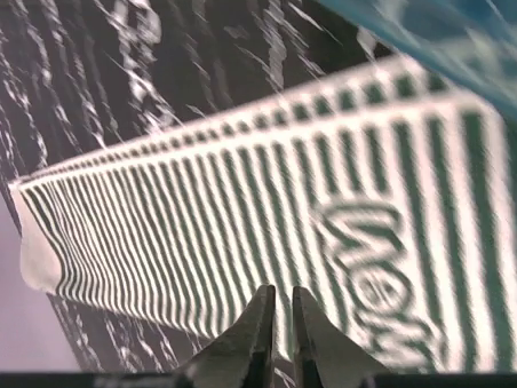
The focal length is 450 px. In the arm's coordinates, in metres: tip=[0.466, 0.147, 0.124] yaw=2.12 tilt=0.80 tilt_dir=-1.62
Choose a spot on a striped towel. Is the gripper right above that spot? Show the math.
Striped towel: at (464, 247)
Going straight down, the gripper lands at: (426, 201)
Gap right in the image ≈ 0.022 m
Gap up in the image ≈ -0.019 m
Image right, in the arm's axes = (cos(yaw), sin(yaw)) = (cos(2.12), sin(2.12)) = (-0.522, 0.853)
Image up, in the arm's axes = (-sin(yaw), cos(yaw)) = (-0.853, -0.522)
Move = gap right × image right + gap up × image up = 0.022 × (-0.522, 0.853) + (-0.019) × (-0.853, -0.522) = (0.005, 0.029) m
New position = tip + move = (0.466, 0.147) + (0.005, 0.029) = (0.471, 0.176) m
Distance to move = √(0.005² + 0.029²) = 0.029 m
Lined up (within 0.02 m)? 0.029 ≥ 0.02, so no
